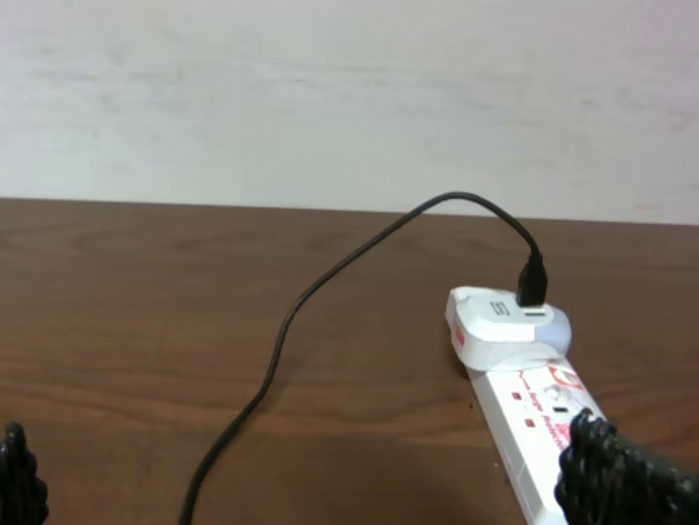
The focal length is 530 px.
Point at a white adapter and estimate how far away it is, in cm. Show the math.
Pixel: (510, 339)
Edge pixels: (489, 424), (583, 386)
Size in pixels = √((583 − 489)² + (424 − 386)²) = 101 px
True size ≈ 6.2 cm
Distance = focal length × true size / size in pixels = 530 × 6.2 / 101 = 32.5 cm
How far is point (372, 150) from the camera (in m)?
0.583
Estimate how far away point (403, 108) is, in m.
0.559
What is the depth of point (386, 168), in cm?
59.4
